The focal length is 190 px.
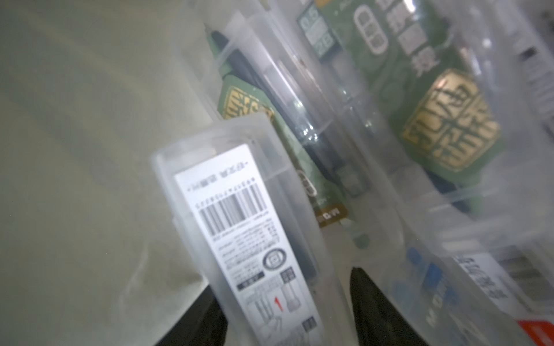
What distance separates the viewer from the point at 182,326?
0.208 feet

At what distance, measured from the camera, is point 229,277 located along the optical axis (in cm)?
6.0

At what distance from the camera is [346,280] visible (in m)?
0.119

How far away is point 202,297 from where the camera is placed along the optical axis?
75 mm

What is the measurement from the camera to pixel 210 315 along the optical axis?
0.073 m

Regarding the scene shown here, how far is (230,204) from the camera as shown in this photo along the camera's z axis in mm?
58

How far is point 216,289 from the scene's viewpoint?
60mm

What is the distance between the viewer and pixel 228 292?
0.197 feet
